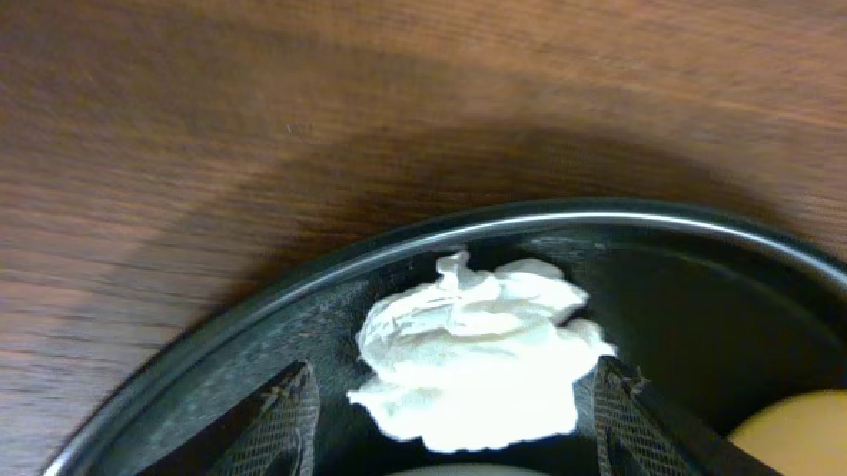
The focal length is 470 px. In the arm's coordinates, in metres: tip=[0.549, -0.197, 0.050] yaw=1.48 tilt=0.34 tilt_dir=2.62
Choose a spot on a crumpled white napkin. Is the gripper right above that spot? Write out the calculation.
Crumpled white napkin: pixel (480, 355)
Going straight down, the gripper lands at: (439, 329)
Gap right in the picture ≈ 0.011 m
Gap up in the picture ≈ -0.007 m
Picture right, in the arm's axes = (cos(yaw), sin(yaw)) = (cos(1.48), sin(1.48)) = (0.091, 0.996)
Picture up, in the arm's axes = (-sin(yaw), cos(yaw)) = (-0.996, 0.091)
Move = gap right * picture right + gap up * picture up = 0.011 * (0.091, 0.996) + (-0.007) * (-0.996, 0.091) = (0.008, 0.010) m
New position = tip + move = (0.549, -0.197) + (0.008, 0.010) = (0.557, -0.187) m
Distance to move = sqrt(0.008^2 + 0.010^2) = 0.013 m
Lined up (within 0.02 m)? 0.013 < 0.02, so yes
